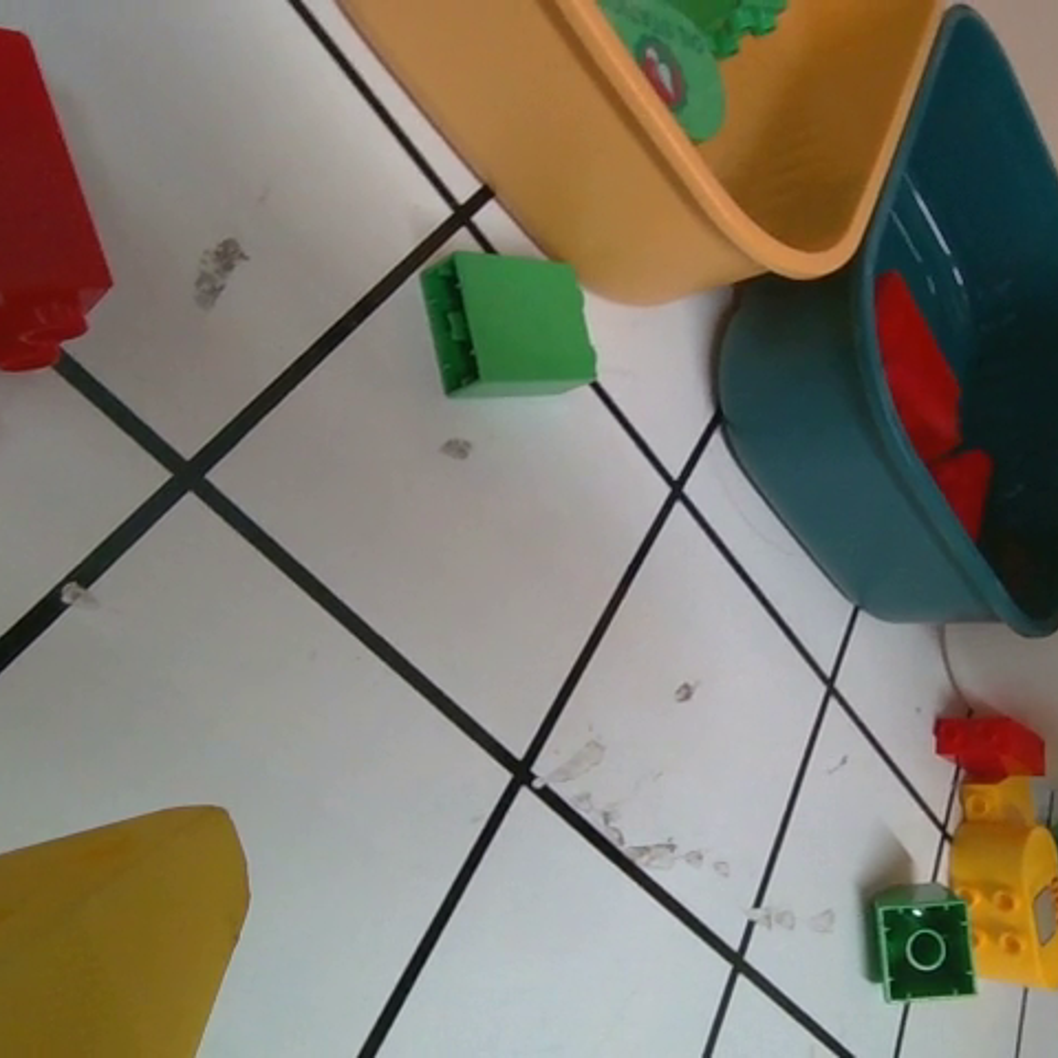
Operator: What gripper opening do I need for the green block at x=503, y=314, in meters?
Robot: 0.041
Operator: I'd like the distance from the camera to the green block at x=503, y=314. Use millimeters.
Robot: 209
